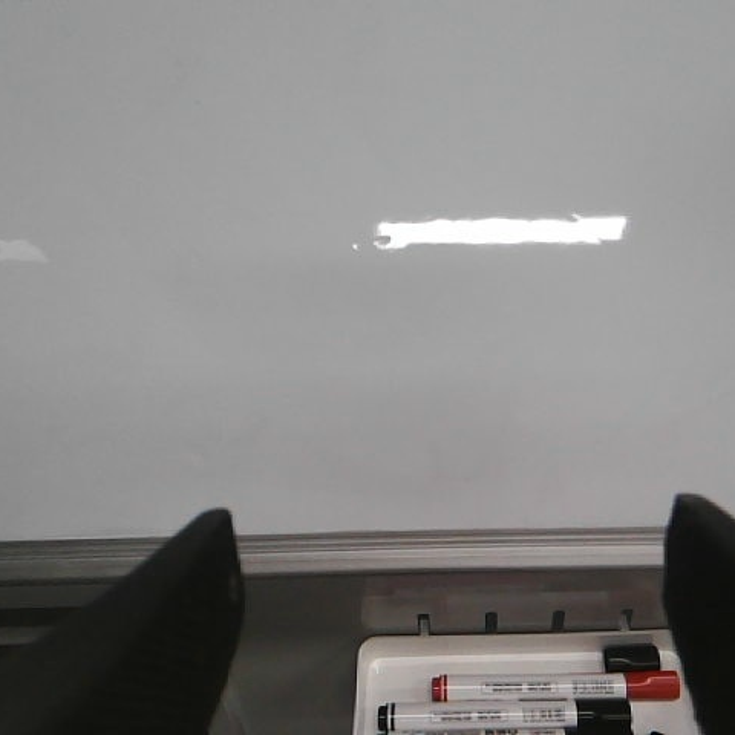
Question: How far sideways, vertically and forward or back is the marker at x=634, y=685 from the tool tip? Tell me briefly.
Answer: 4.2 in right, 10.3 in down and 9.4 in forward, gripper frame.

